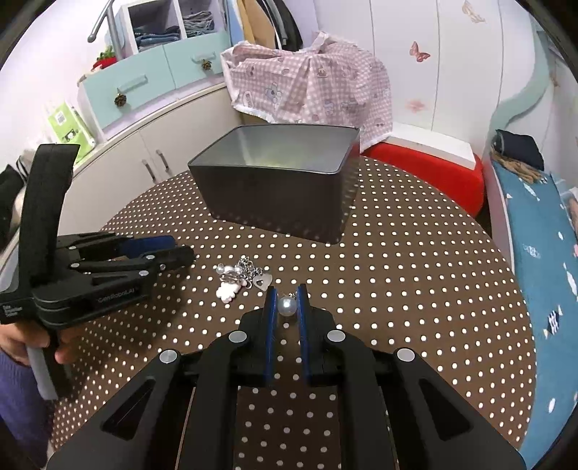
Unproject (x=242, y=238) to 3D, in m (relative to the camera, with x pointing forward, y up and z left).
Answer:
(0.208, 0.003, 0.040)

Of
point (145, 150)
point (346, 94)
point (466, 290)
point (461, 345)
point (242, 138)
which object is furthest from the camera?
point (346, 94)

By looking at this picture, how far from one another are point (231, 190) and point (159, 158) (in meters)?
0.76

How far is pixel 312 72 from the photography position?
0.60 meters

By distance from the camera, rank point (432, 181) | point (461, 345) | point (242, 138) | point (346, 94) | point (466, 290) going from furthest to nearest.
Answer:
point (432, 181)
point (346, 94)
point (242, 138)
point (466, 290)
point (461, 345)

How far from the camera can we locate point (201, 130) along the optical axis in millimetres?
839

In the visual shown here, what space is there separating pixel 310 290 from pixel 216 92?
99.8 cm

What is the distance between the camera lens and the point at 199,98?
0.76 m

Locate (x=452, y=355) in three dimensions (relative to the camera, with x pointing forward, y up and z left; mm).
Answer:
(103, -77, -113)

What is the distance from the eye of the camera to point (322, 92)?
65.7cm

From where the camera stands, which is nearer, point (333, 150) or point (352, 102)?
point (333, 150)

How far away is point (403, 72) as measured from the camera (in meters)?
0.90

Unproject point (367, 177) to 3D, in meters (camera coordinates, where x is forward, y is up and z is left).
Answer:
(0.242, 0.074, -0.097)

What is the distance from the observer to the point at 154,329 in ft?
0.50

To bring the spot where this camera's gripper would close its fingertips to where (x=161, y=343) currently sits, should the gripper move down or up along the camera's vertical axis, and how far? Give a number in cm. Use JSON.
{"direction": "down", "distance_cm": 4.5}

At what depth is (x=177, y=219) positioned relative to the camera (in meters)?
0.25

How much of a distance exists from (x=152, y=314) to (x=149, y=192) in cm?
23.8

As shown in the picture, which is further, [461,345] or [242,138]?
[242,138]

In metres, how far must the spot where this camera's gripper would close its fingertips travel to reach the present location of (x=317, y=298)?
0.03

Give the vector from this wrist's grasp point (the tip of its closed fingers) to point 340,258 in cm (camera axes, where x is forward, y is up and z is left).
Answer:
(4.5, 2.2, -4.4)

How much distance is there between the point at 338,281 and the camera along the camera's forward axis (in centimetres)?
16.2

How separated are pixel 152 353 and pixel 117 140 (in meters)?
0.79

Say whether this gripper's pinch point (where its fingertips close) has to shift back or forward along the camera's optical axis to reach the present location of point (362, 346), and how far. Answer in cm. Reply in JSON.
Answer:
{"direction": "back", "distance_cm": 5.9}

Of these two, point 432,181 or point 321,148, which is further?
point 432,181

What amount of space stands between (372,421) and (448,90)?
1501 mm

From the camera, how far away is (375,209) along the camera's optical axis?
0.672 feet

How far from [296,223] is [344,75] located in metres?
0.86
